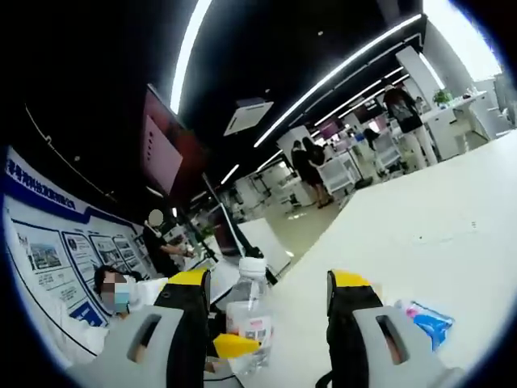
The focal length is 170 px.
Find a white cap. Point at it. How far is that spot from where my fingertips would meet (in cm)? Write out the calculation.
Where the fingertips would meet: pixel (280, 266), depth ~ 12.8 cm
White cap: pixel (252, 267), depth ~ 18.5 cm
Ahead = object depth - fingertip depth = 18.5 - 12.8 = 5.7 cm
Right of the fingertips ~ -2.7 cm
Down from the fingertips ~ 2.6 cm
Straight-line distance = sqrt(ahead**2 + right**2 + down**2) = sqrt(5.7**2 + (-2.7)**2 + 2.6**2) = 6.8 cm
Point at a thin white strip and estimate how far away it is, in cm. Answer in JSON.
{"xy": [345, 62], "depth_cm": 266.0}
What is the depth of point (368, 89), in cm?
400.9
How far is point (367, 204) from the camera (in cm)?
82.0
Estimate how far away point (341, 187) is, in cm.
276.5
